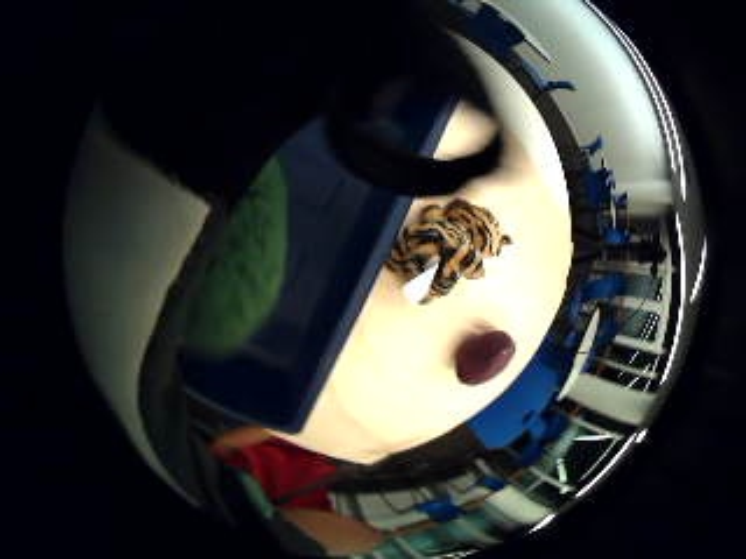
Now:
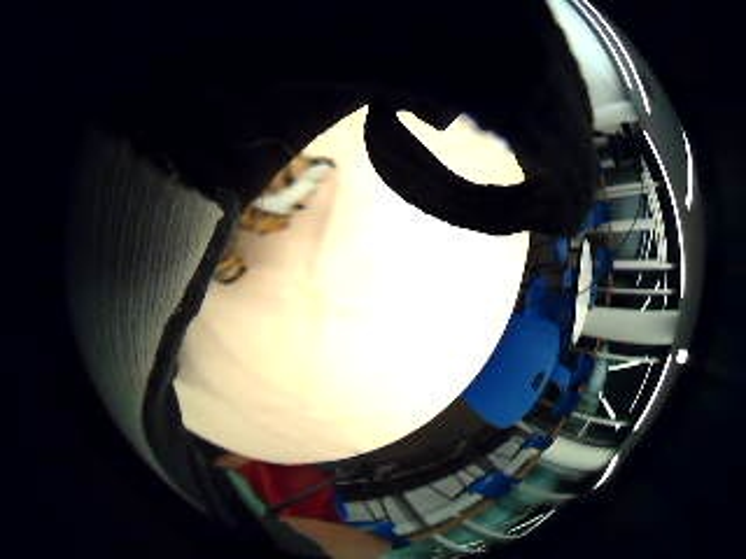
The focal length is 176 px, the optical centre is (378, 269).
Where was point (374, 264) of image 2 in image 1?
[483, 306]
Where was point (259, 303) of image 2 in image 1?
[414, 319]
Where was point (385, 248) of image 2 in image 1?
[492, 297]
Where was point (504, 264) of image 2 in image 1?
[540, 321]
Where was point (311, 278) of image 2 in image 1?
[451, 308]
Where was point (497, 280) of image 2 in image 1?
[533, 332]
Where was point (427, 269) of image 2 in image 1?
[504, 315]
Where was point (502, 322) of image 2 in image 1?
[524, 361]
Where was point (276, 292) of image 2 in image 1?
[428, 313]
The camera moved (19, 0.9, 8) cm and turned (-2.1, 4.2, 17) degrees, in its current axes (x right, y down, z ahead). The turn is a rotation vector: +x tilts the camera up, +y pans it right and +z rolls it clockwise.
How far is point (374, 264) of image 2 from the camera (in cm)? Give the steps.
In image 1: (483, 306)
Lens distortion: too large to triangulate
Depth by eye ≈ 22.9 cm
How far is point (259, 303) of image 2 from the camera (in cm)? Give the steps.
In image 1: (414, 319)
Lens distortion: too large to triangulate
Depth by eye ≈ 17.7 cm
